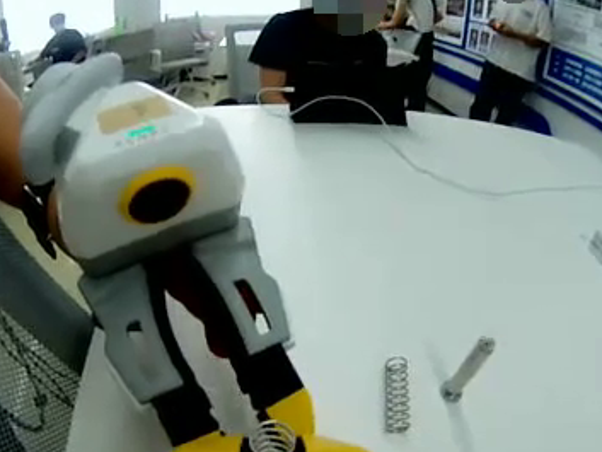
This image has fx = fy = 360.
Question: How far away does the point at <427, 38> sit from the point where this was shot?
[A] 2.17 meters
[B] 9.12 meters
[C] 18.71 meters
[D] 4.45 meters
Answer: A

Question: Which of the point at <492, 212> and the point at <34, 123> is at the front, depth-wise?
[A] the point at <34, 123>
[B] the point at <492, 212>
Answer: A

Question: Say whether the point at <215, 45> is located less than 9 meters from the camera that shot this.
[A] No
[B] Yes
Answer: B

